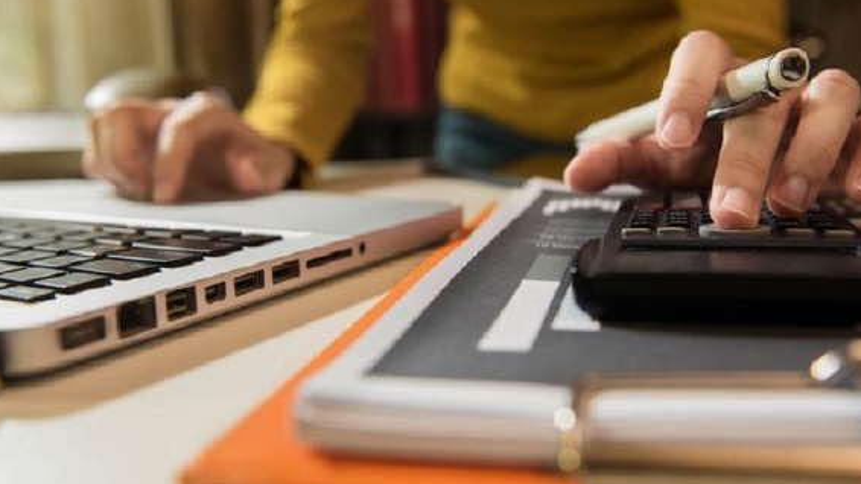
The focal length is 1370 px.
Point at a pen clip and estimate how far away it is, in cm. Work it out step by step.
Location: (743, 105)
Opposite edges: (706, 117), (779, 93)
Apparent size = sqrt((779 - 706)**2 + (117 - 93)**2) = 77 px
Real size ~ 2.5 cm
Distance = focal length * real size / apparent size = 1370 * 2.5 / 77 = 44.5 cm
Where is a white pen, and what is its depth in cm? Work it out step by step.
Location: (724, 101)
Opposite edges: (575, 143), (806, 67)
Apparent size = sqrt((806 - 575)**2 + (143 - 67)**2) = 243 px
Real size ~ 8.0 cm
Distance = focal length * real size / apparent size = 1370 * 8.0 / 243 = 45.1 cm
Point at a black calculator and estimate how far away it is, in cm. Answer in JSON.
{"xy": [749, 270], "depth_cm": 35.6}
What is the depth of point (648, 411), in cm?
29.3
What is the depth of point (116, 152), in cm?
60.6
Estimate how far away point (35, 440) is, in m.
0.339
